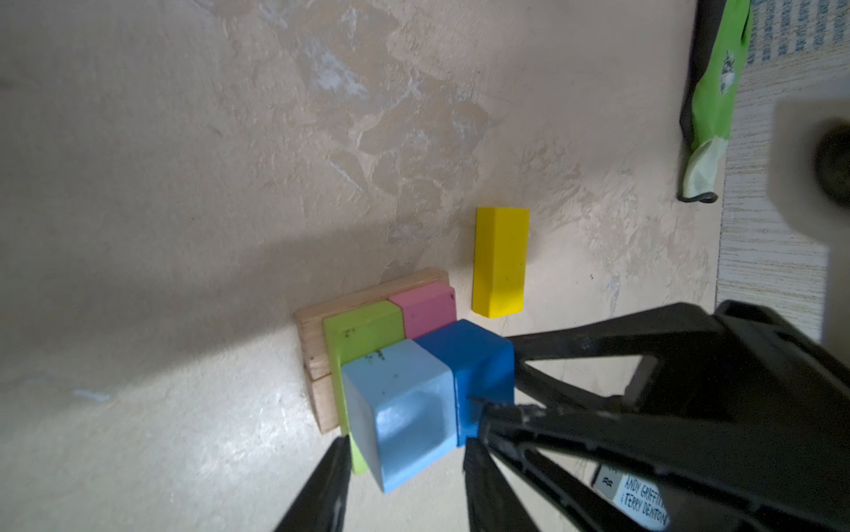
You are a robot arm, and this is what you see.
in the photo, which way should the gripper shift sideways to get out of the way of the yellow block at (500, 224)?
left
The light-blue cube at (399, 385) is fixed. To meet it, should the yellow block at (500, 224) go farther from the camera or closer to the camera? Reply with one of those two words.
closer
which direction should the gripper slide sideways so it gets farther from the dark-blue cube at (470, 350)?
left
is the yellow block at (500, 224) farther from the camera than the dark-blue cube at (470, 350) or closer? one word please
farther
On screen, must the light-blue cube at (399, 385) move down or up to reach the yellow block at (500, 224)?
up
